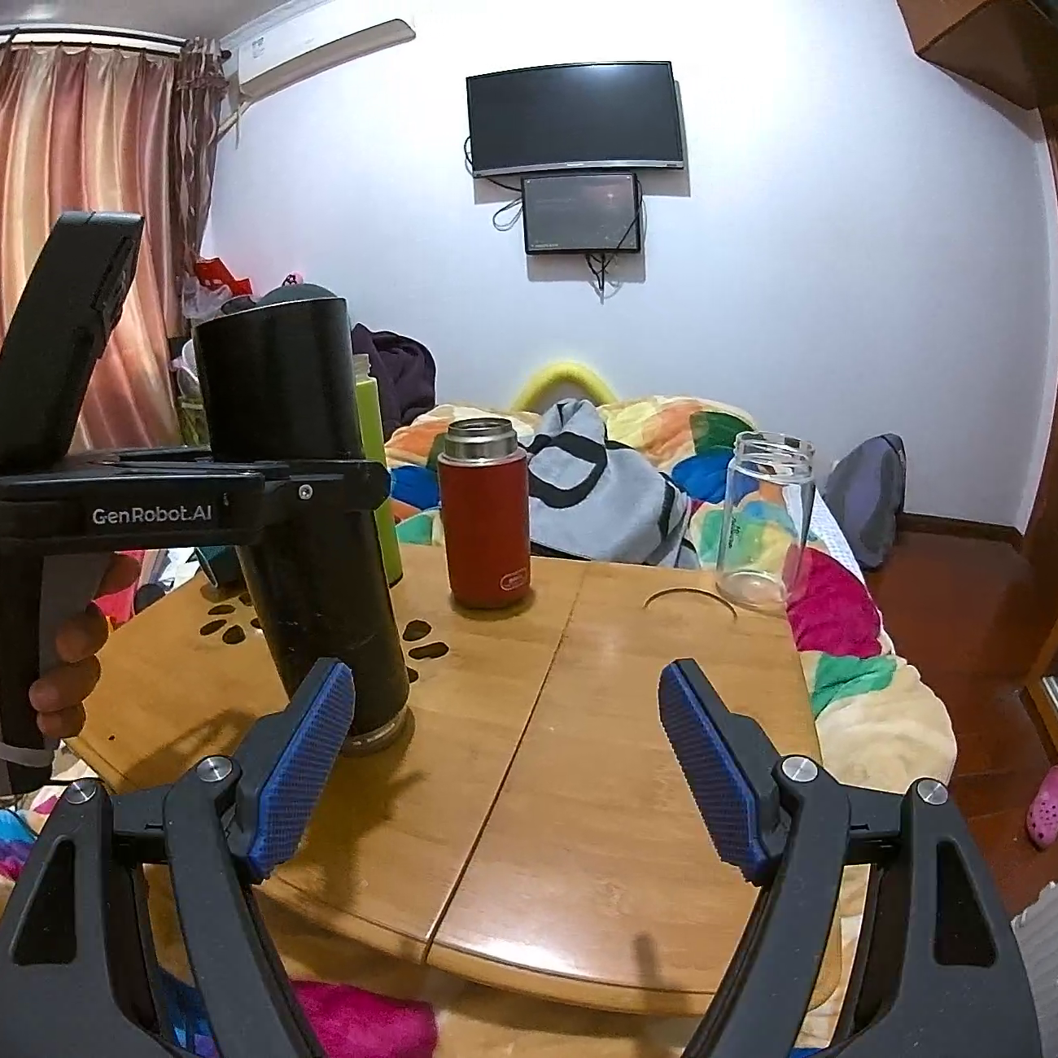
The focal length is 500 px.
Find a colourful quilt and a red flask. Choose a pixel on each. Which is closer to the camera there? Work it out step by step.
Colourful quilt: pixel (676, 456), depth: about 89.1 cm
Red flask: pixel (483, 513), depth: about 32.9 cm
Depths: 32.9 < 89.1
Answer: red flask
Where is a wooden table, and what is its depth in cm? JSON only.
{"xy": [593, 732], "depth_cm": 24.4}
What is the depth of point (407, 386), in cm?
112.0
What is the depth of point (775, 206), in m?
1.24
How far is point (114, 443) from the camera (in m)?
1.43
